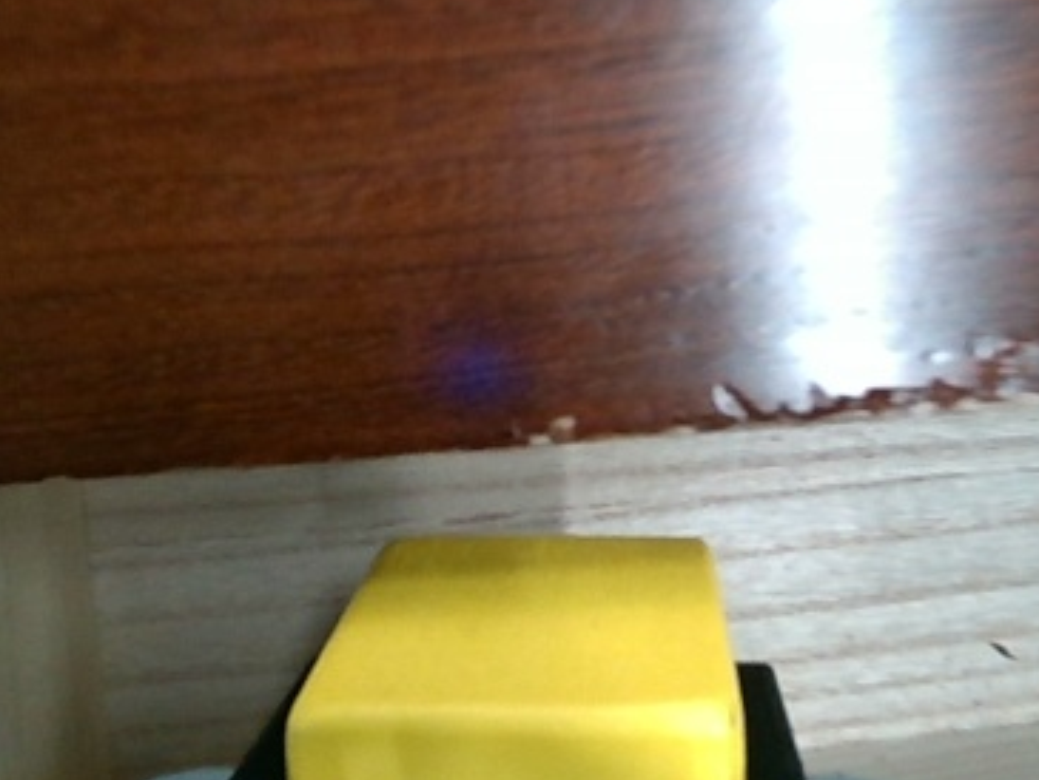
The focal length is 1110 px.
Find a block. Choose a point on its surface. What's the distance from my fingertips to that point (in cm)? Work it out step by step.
Where the fingertips would meet: at (546, 724), depth: about 16.4 cm
Block: at (516, 764), depth: about 11.7 cm
Ahead = object depth - fingertip depth = 11.7 - 16.4 = -4.7 cm
Right of the fingertips: about 0.0 cm
Down from the fingertips: about -1.3 cm
Distance = sqrt(ahead^2 + right^2 + down^2) = sqrt((-4.7)^2 + 0.0^2 + (-1.3)^2) = 4.9 cm
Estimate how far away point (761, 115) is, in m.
0.14
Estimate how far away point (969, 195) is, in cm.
14.2
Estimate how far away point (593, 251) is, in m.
0.14
